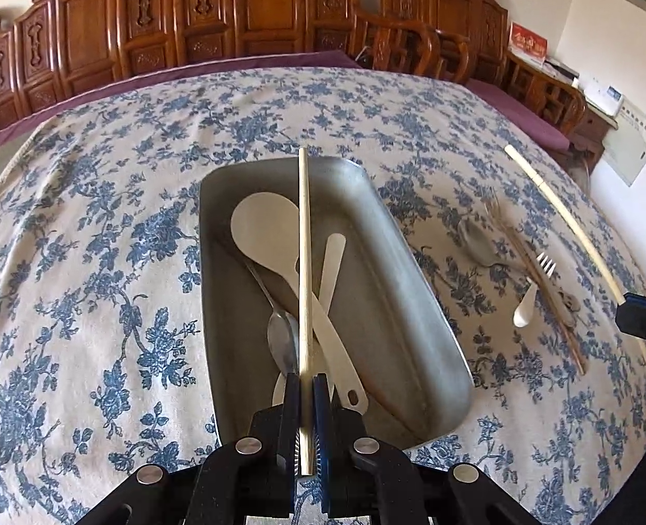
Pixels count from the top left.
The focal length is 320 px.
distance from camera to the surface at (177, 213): 27 centimetres.
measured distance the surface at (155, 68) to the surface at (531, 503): 145 centimetres.
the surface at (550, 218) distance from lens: 35 centimetres.
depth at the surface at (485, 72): 125 centimetres.
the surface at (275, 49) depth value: 104 centimetres.
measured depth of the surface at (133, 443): 14 centimetres.
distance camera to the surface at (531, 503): 14 centimetres.
